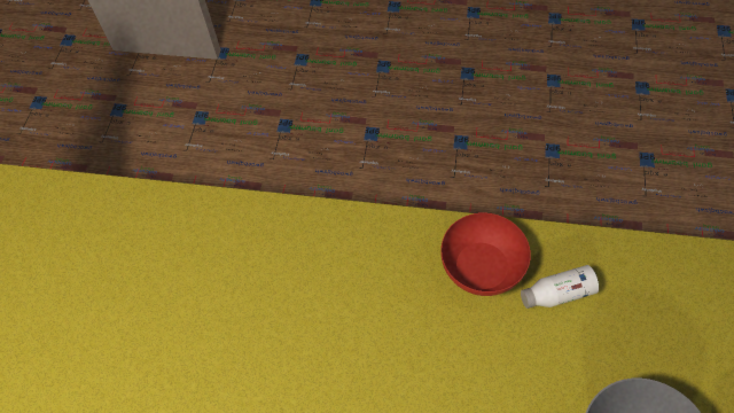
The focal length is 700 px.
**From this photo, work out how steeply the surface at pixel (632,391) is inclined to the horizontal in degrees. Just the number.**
69

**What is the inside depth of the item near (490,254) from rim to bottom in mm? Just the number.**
52

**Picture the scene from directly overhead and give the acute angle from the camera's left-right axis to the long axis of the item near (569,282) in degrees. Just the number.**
16

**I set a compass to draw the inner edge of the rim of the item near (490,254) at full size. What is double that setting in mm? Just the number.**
139

